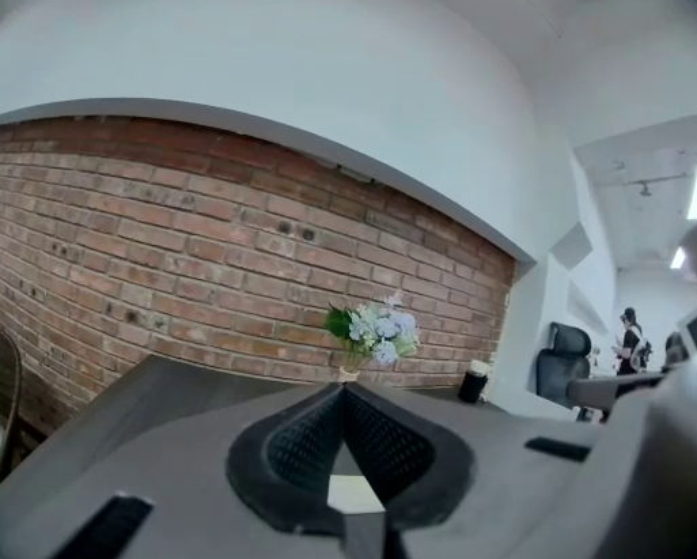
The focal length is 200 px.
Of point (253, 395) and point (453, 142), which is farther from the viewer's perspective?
point (453, 142)

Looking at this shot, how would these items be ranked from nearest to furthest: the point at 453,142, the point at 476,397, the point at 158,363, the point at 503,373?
1. the point at 158,363
2. the point at 453,142
3. the point at 476,397
4. the point at 503,373

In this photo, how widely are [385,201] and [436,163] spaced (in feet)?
0.679

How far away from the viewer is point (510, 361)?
0.846 metres

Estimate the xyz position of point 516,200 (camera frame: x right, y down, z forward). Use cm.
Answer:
(75.2, -34.7, 73.7)

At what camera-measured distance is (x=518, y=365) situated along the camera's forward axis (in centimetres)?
79.7

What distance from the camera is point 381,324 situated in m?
0.401

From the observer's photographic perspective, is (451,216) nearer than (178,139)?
No

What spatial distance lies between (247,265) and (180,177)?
33.6 centimetres

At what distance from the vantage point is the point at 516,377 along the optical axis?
0.781m

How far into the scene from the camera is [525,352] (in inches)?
30.96

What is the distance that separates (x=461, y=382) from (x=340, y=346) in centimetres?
65.1

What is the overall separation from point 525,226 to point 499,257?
198mm

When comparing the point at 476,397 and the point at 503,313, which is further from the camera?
the point at 503,313

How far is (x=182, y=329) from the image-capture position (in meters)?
0.467

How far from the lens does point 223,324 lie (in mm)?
509

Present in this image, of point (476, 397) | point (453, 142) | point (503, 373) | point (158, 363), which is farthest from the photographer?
point (503, 373)

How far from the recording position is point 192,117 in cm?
38.2

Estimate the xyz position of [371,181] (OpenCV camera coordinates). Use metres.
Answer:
(0.079, -0.328, 0.645)

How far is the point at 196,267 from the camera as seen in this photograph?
478mm

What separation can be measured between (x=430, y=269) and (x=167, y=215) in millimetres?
873

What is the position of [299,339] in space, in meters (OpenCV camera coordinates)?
(-0.144, 0.178, 0.585)

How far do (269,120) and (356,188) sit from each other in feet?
1.069
